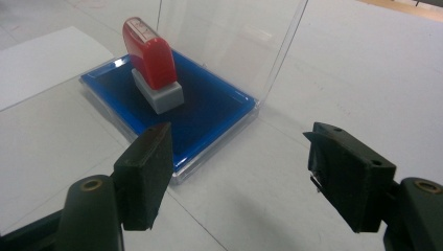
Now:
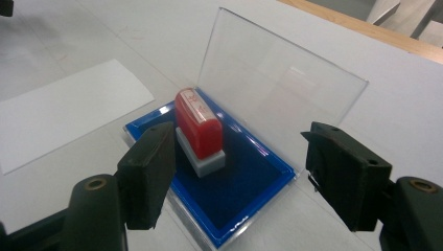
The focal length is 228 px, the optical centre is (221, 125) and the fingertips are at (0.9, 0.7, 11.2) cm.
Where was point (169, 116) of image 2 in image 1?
[127, 66]
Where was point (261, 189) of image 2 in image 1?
[221, 118]
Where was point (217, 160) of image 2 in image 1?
[174, 93]
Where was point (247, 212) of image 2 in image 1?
[206, 139]
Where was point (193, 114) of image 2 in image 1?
[140, 36]
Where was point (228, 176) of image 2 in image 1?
[187, 111]
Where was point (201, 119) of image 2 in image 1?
[146, 39]
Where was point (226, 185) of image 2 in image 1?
[185, 118]
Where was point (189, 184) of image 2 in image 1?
[148, 122]
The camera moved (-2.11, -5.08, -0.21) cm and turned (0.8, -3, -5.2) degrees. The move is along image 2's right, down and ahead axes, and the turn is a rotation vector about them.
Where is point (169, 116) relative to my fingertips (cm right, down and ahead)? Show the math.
Same point in image 1: (127, 66)
Lens distortion: small
Corrected for the turn = (127, 66) rotated by (-0.8, 3, 5.2) degrees = (146, 63)
Shift in y = 63 - 116 = -53 px
Pixels from centre = 63 - 125 = -62 px
Depth = (focal length · move down - pixels from centre · move ahead) / shift = (228 · (-5.08) - (-62) · (-0.21)) / (-53) = (-1158.24 - 13.02) / (-53) = -1171.26 / (-53) = 22.1 cm
Right of the camera = (x - centre x) · depth / focal length = (169 - 221) · 22.1 / 228 = -5.0 cm
Down from the camera = (y - centre y) · depth / focal length = (116 - 125) · 22.1 / 228 = -0.9 cm
Offset = (right, down, depth) - fingertips = (-5.0, -0.9, 22.1) - (0.9, 0.7, 11.2) = (-5.9, -1.6, 10.9) cm
Is that point where the fingertips would close? no
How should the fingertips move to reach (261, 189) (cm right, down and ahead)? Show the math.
Same point in image 1: (221, 118)
Lens distortion: small
Corrected for the turn = (221, 118) rotated by (-0.8, 3, 5.2) degrees = (233, 122)
Shift in y = 122 - 189 = -67 px
Pixels from centre = 122 - 125 = -3 px
Depth = (focal length · move down - pixels from centre · move ahead) / shift = (228 · (-5.08) - (-3) · (-0.21)) / (-67) = (-1158.24 - 0.63) / (-67) = -1158.87 / (-67) = 17.3 cm
Right of the camera = (x - centre x) · depth / focal length = (261 - 221) · 17.3 / 228 = 3.0 cm
Down from the camera = (y - centre y) · depth / focal length = (189 - 125) · 17.3 / 228 = 4.9 cm
Offset = (right, down, depth) - fingertips = (3.0, 4.9, 17.3) - (0.9, 0.7, 11.2) = (2.1, 4.2, 6.1) cm
Is that point where the fingertips would close? no
